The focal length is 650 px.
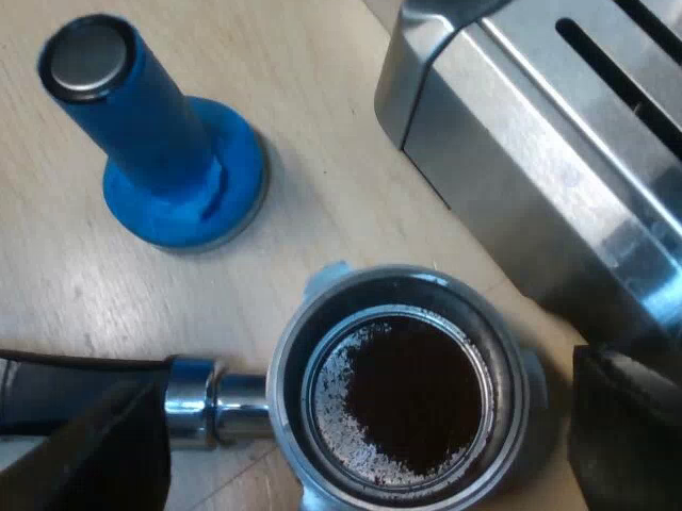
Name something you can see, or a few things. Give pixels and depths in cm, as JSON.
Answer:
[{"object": "blue tamper", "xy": [161, 138], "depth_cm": 16.7}, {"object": "basket", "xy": [400, 394], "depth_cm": 16.6}]

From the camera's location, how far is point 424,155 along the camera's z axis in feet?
0.601

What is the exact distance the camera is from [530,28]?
0.154m

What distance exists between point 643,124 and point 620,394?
0.080 m

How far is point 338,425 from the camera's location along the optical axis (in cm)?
16.3

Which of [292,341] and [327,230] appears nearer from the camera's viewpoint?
[292,341]

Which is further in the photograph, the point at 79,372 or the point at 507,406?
the point at 79,372

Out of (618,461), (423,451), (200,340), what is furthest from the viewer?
(200,340)

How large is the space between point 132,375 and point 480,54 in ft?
0.395

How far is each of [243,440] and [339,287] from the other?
0.202 ft

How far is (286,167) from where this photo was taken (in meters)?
0.213

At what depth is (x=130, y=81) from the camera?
0.148 m

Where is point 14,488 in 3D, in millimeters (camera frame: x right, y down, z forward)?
(-38, 25, 74)

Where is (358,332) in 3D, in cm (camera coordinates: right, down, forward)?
(0.2, 1.7, 16.9)

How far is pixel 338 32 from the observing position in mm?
226

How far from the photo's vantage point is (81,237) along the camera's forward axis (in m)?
0.213

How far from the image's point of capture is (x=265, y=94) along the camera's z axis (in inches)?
8.74
